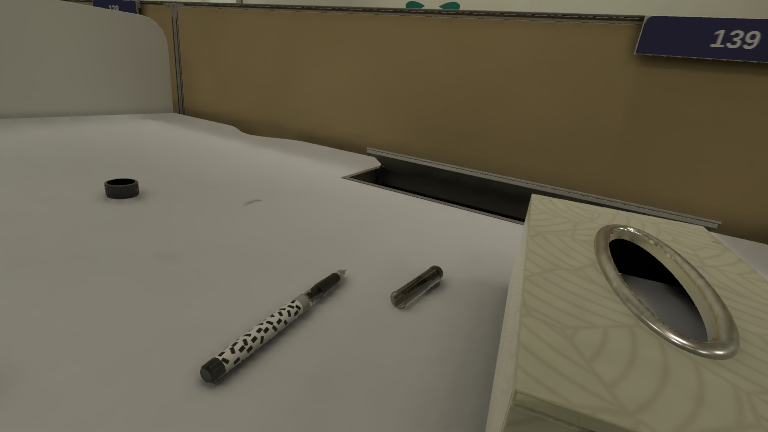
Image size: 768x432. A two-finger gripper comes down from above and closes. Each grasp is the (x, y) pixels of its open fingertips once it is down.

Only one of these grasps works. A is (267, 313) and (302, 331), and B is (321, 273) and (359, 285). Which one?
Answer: A

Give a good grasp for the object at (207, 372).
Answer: [[270, 308], [313, 326]]

